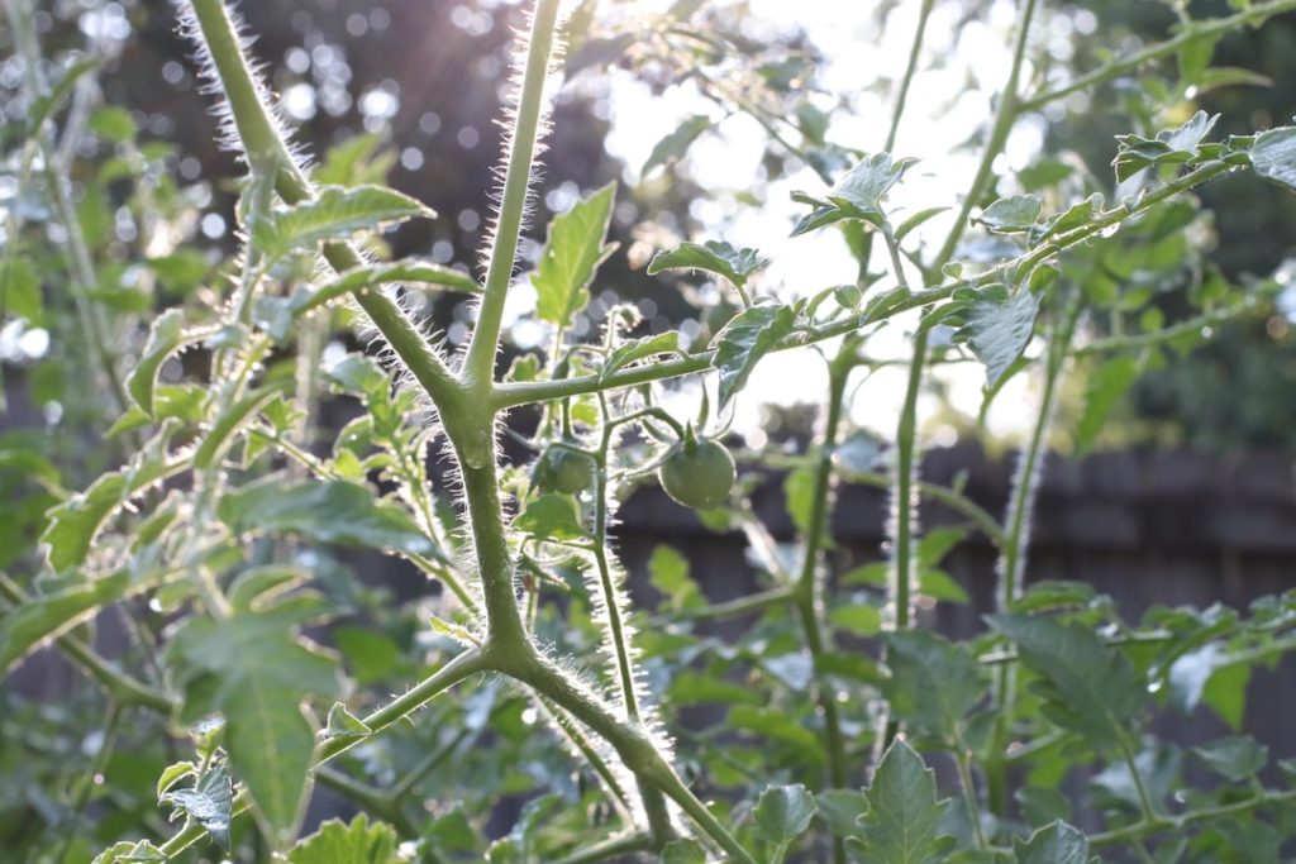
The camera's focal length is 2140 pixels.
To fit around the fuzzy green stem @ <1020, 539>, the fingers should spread 0.8 cm.
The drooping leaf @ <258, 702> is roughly 3.3 cm across.
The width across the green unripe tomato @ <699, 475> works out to 2.1 cm.
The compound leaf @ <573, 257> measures 1.6 cm across.
